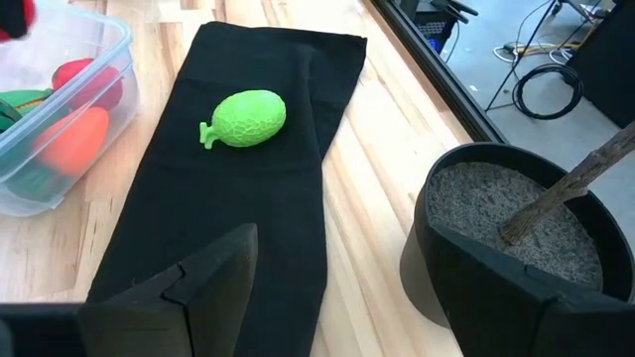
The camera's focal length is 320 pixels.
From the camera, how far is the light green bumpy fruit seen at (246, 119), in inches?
11.3 in
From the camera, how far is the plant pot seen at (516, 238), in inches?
7.4 in
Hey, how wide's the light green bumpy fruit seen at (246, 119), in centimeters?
6.6 cm
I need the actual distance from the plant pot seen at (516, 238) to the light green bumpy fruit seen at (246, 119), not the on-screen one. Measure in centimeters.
22.2 cm
